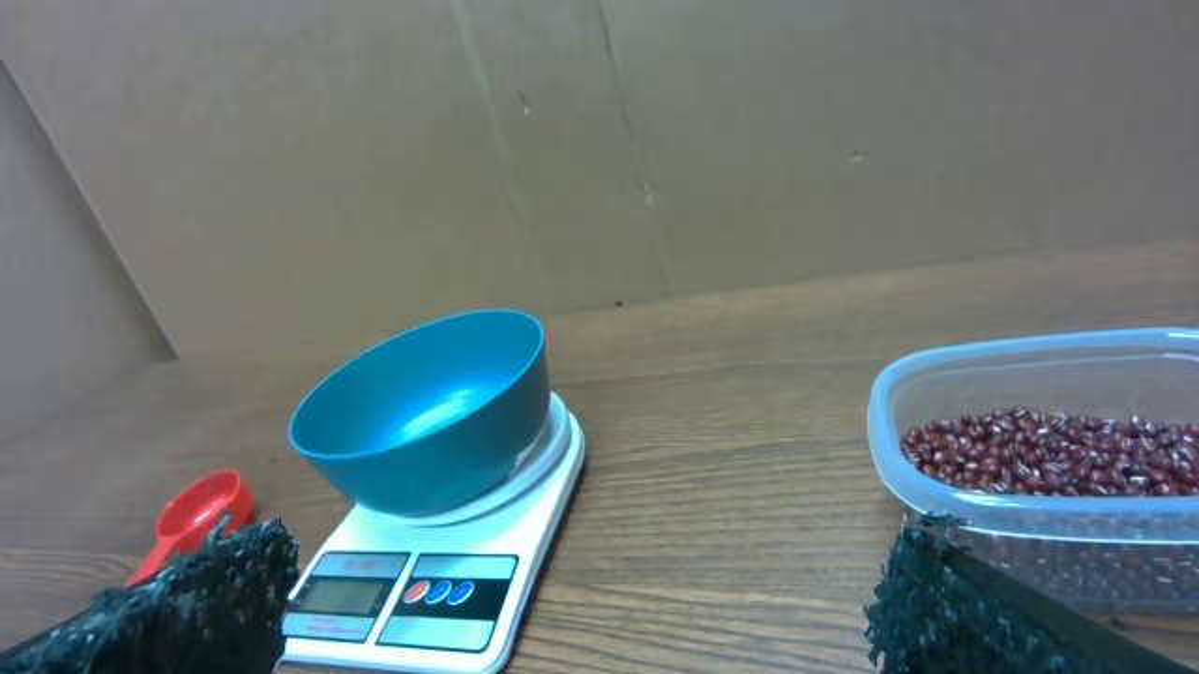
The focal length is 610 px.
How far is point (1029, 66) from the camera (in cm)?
46.0
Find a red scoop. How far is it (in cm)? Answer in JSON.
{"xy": [218, 493], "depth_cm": 49.0}
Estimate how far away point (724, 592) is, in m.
0.304
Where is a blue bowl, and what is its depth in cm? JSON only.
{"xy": [463, 382], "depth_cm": 46.7}
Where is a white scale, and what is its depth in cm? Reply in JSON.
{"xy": [409, 596], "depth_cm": 33.4}
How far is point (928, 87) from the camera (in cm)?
48.6
